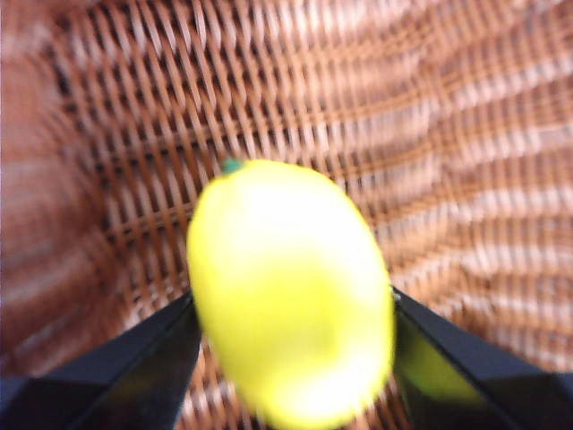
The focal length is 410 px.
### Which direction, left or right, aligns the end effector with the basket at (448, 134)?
right

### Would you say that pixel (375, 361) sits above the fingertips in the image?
no

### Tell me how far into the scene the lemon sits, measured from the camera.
about 0.094 m

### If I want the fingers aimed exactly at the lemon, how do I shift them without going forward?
left 0.001 m, up 0.022 m

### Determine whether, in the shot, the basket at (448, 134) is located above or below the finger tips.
above

